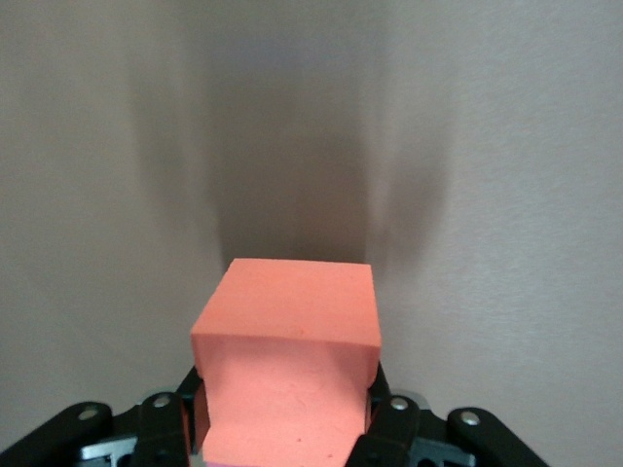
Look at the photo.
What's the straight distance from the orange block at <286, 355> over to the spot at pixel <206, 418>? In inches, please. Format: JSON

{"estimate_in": 1.7}

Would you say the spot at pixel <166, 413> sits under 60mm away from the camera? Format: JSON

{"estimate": false}

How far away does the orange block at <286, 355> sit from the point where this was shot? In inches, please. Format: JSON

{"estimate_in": 4.6}

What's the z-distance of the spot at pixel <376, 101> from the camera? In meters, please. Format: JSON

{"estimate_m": 0.158}

